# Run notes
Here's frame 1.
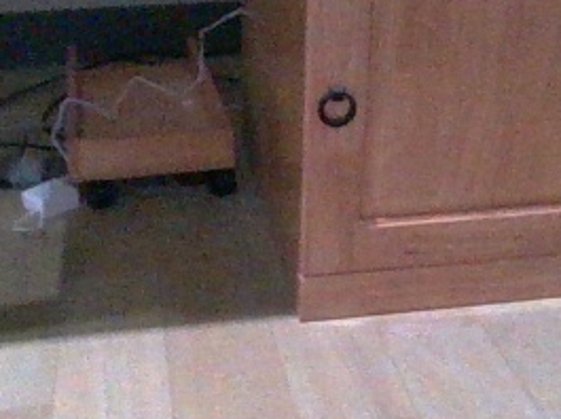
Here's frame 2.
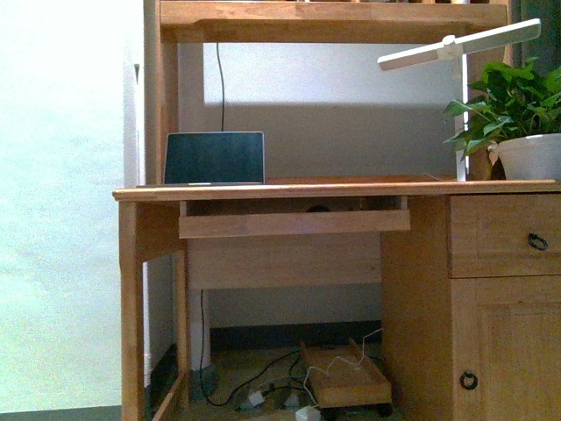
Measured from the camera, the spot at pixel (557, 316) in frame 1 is 1.04m away.
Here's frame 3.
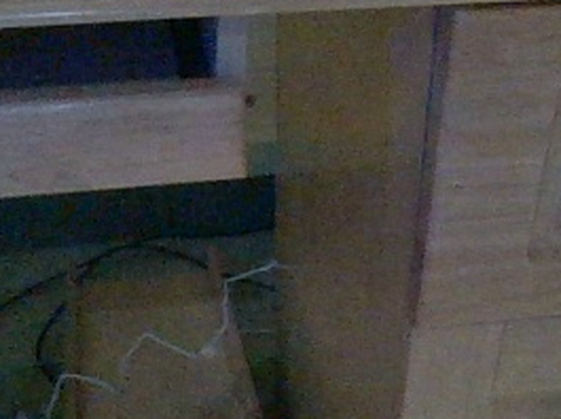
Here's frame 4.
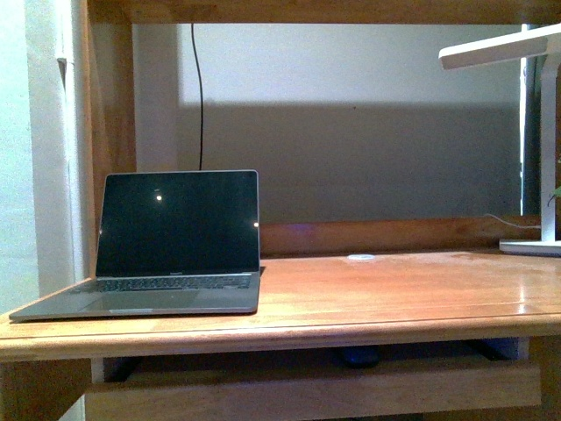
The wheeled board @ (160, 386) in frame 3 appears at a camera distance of 1.09m.
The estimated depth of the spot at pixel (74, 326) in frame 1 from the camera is 1.03m.
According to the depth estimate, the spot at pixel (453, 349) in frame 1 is 0.98m from the camera.
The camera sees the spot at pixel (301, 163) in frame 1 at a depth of 0.96m.
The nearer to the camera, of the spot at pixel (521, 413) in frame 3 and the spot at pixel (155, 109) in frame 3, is the spot at pixel (155, 109) in frame 3.
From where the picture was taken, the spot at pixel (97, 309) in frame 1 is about 1.06m away.
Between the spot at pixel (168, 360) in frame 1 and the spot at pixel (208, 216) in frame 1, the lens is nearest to the spot at pixel (168, 360) in frame 1.
